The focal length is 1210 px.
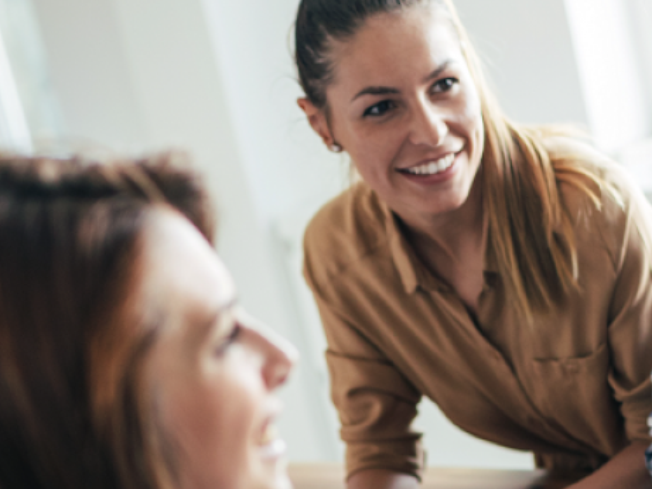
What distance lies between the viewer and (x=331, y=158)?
2850 mm

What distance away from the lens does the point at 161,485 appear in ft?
1.93

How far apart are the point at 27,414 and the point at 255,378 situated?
0.13m

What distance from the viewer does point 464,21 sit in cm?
247

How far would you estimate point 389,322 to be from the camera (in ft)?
5.48

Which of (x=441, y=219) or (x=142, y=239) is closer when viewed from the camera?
(x=142, y=239)

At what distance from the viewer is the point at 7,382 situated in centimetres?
56

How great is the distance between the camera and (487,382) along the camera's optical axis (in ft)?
5.40

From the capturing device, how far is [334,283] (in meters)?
1.70

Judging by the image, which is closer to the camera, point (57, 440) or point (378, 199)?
point (57, 440)

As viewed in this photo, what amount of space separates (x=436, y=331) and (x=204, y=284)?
40.2 inches

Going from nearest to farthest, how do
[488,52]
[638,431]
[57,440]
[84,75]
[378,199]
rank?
[57,440], [638,431], [378,199], [488,52], [84,75]

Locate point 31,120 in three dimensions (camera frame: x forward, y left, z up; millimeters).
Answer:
(3653, 843, 351)

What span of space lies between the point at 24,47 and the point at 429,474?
2.33m

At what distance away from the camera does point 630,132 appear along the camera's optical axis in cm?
248

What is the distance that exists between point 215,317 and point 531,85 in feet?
6.20

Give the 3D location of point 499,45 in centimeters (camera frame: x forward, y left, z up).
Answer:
(244, -35, 40)

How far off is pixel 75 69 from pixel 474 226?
67.8 inches

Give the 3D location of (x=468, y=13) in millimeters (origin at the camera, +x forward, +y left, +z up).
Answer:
(2447, -287, 460)

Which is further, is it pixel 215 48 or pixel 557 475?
pixel 215 48

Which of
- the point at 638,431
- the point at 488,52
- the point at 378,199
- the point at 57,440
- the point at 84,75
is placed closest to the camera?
the point at 57,440

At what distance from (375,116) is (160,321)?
102cm

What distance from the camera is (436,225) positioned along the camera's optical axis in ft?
5.41
